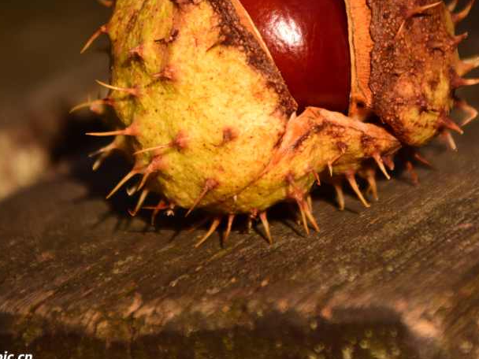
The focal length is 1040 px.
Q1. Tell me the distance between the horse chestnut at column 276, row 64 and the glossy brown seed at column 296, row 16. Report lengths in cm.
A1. 0.8 cm

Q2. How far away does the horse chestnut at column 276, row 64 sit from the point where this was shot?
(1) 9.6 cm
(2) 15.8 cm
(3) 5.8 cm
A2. 2

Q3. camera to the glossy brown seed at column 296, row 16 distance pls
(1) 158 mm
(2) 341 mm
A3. 1

